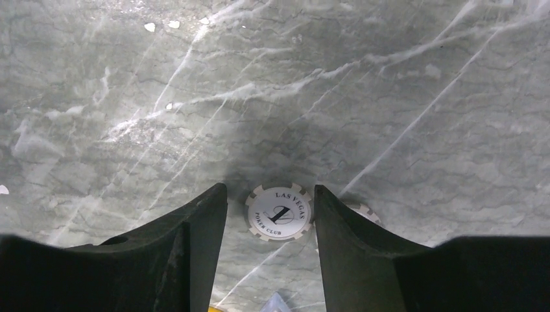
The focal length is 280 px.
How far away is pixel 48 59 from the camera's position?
0.126m

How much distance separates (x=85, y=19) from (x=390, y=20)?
0.441 ft

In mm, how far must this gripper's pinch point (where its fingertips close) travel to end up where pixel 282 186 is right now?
8

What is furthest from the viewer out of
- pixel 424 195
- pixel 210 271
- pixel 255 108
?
pixel 424 195

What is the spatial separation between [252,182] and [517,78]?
0.467ft

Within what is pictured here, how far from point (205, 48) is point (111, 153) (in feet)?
0.240

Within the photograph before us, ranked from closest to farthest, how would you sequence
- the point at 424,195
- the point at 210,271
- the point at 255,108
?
1. the point at 210,271
2. the point at 255,108
3. the point at 424,195

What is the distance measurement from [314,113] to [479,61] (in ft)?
0.270

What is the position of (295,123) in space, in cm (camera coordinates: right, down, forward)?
(0.8, -1.6, 14.1)

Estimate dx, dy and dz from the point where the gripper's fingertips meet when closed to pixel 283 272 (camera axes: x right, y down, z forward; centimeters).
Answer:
(0.8, 5.5, 2.7)

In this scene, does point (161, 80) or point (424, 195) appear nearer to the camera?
point (161, 80)

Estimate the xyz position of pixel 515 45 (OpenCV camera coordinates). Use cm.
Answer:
(11.1, -5.1, 13.1)

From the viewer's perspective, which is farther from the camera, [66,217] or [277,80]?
[66,217]

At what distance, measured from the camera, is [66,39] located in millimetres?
124

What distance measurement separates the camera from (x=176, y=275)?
78 mm

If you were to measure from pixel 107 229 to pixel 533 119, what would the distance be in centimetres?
23.9

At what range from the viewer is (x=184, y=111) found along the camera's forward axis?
137mm

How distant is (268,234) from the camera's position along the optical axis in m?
0.161

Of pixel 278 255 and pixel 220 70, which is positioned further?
pixel 278 255

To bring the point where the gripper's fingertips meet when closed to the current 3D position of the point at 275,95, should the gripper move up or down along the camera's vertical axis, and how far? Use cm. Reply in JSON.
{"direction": "up", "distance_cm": 4.7}

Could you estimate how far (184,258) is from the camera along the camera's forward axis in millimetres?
84

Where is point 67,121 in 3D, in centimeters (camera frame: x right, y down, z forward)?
(-10.5, -1.6, 13.7)

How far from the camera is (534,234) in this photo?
172 mm

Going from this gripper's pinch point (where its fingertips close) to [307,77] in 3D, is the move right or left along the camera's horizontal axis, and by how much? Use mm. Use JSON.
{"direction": "right", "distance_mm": 19}

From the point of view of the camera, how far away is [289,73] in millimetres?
133

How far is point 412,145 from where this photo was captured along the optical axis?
148 mm

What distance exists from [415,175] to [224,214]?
0.105 metres
